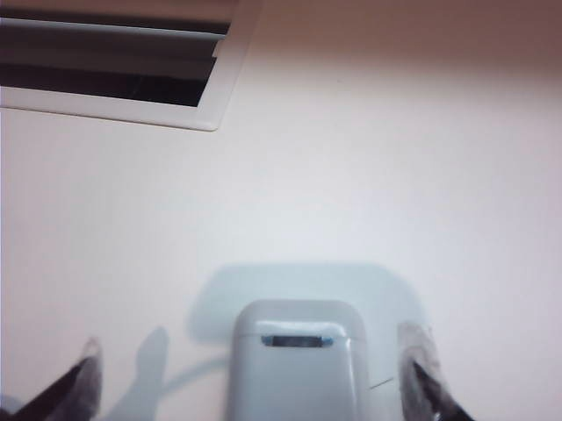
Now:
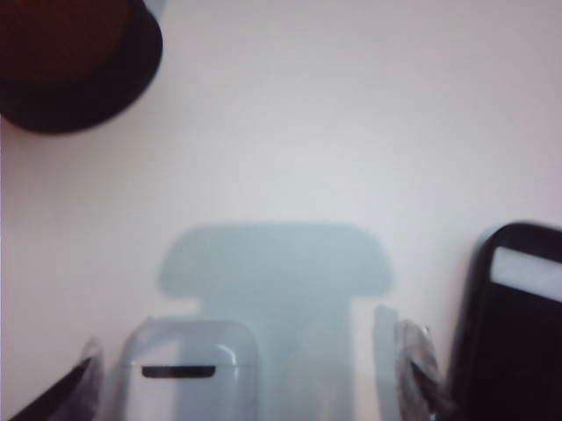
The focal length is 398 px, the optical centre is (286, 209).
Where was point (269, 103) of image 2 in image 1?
out of view
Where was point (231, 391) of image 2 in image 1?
moved
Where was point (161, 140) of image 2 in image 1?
out of view
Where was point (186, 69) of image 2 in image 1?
out of view
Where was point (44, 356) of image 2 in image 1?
out of view
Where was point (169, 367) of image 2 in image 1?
moved
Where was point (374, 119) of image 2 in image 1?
out of view
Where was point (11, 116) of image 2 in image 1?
out of view
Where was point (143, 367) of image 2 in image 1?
moved
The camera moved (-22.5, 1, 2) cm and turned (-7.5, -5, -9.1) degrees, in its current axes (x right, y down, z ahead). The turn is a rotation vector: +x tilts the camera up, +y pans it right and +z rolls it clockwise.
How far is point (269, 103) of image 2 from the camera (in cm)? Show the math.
Match in image 1: out of view, so can't triangulate
Estimated depth: about 17.3 cm
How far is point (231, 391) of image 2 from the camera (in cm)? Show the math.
Match in image 1: it moved, so can't triangulate
Estimated depth: about 11.6 cm
